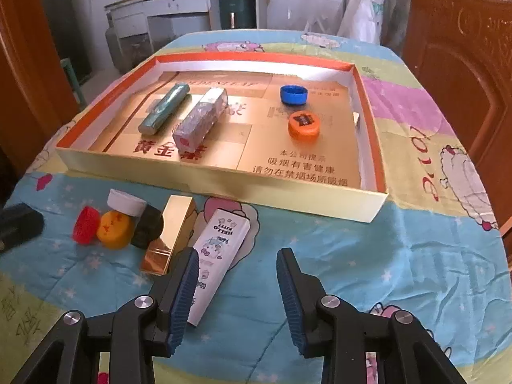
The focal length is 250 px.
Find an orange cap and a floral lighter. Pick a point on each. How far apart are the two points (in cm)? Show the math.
Orange cap: at (303, 125), depth ≈ 21.4 cm
Floral lighter: at (200, 121), depth ≈ 22.0 cm
Difference across the image ≈ 9.4 cm
Depth difference = 22.0 - 21.4 = 0.6 cm
Straight-line distance = √(difference across the image² + depth difference²) = √(9.4² + 0.6²) = 9.4 cm
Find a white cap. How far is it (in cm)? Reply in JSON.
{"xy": [125, 201], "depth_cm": 16.4}
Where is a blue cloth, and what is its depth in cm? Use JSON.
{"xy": [365, 261], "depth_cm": 14.4}
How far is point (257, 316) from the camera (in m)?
0.130
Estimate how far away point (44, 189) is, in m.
0.209
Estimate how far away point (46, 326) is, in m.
0.121
